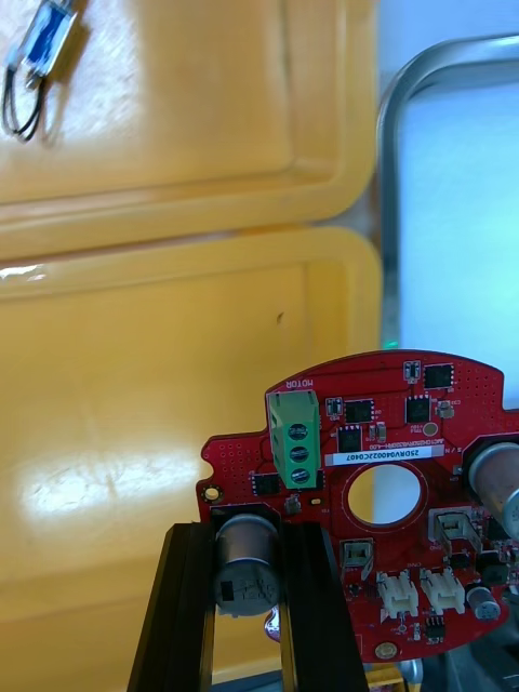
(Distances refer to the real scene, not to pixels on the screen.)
> Say how far pixel (115,97) is from pixel (57,586).
about 343mm
> Say how far pixel (473,207) is from pixel (18,254).
about 254mm
> Say how far pixel (34,601) is from pixel (307,30).
about 428mm
> Work out how far pixel (307,30) is from the camera's viewpoint.
about 216mm
> depth from camera for pixel (34,601)
about 326mm
